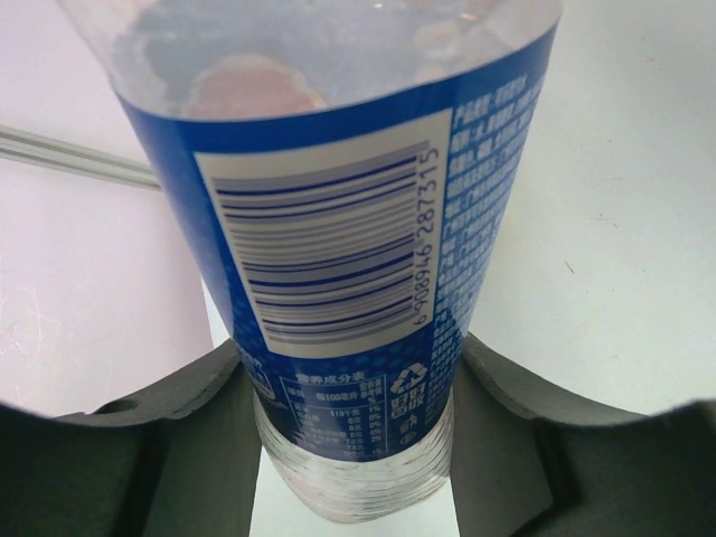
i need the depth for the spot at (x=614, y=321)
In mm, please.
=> 286 mm
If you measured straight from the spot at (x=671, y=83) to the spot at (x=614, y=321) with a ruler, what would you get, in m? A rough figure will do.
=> 0.16 m
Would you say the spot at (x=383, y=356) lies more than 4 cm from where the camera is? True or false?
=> true
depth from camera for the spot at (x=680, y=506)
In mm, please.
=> 41 mm
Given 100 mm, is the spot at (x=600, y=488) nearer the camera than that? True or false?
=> true
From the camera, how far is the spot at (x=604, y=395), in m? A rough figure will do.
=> 0.29 m
